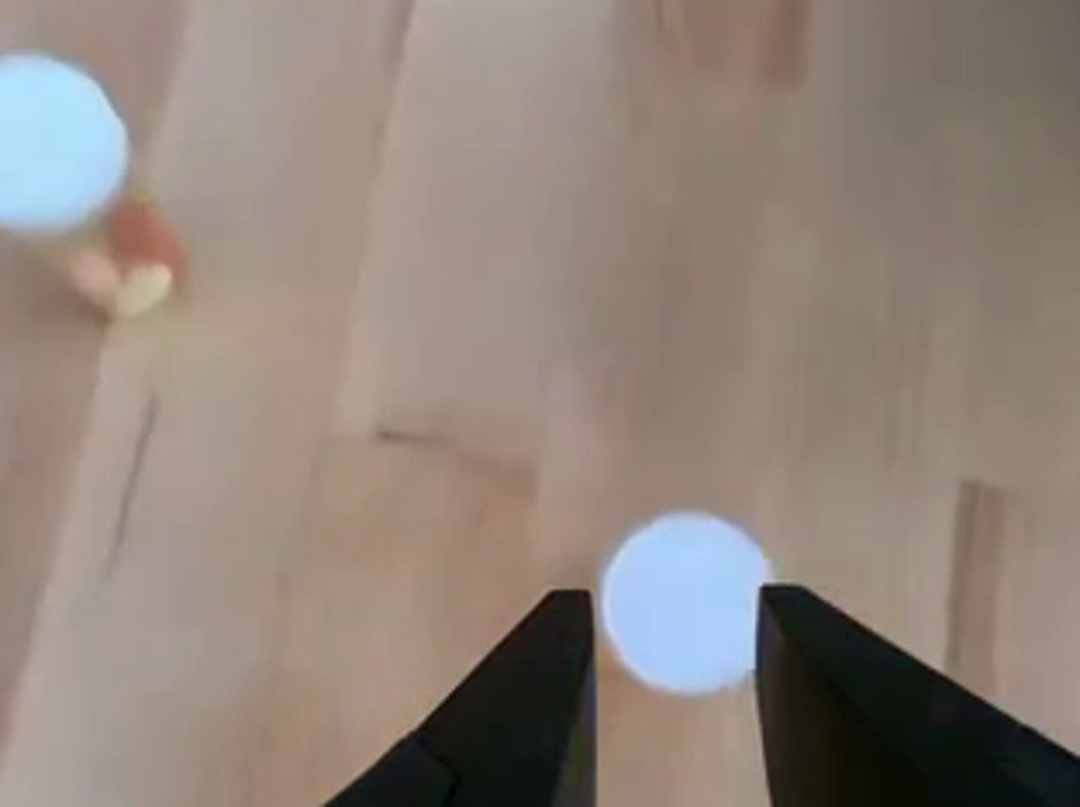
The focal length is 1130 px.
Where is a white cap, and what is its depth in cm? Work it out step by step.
Position in the image: (32, 136)
Opposite edges: (32, 56), (32, 232)
Span in the image = 232 - 56 = 176 px
True span ≈ 2.6 cm
Distance = focal length × true span / span in the image = 1130 × 2.6 / 176 = 16.7 cm
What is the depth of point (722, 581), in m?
0.16
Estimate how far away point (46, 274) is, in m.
0.22
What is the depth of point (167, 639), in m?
0.21
